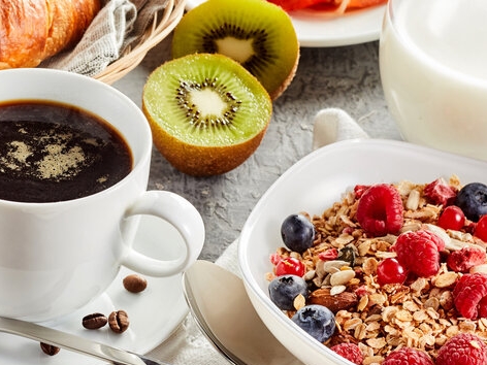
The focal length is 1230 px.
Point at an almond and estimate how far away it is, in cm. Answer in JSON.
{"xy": [333, 300], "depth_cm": 44.9}
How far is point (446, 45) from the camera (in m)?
0.52
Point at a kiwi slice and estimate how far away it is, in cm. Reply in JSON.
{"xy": [205, 112], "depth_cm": 56.2}
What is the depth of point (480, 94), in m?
0.51
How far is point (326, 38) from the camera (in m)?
0.61
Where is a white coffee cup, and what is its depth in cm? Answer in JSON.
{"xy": [42, 232], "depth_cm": 40.7}
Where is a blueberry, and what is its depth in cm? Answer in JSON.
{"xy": [316, 322], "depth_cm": 43.3}
